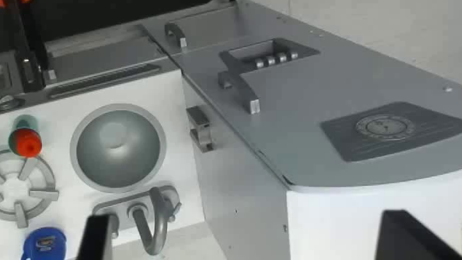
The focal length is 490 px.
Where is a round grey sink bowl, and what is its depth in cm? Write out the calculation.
Location: (118, 137)
Endpoints: (71, 148), (165, 148)
Size in the image = 165 − 71 = 94 px
True size ≈ 16.1 cm
Depth = focal length × true size / size in the image = 490 × 16.1 / 94 = 83.9 cm
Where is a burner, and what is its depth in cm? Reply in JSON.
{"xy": [11, 177], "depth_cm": 79.9}
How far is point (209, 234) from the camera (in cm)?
150.7
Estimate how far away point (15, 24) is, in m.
0.389
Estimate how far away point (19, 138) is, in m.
0.699
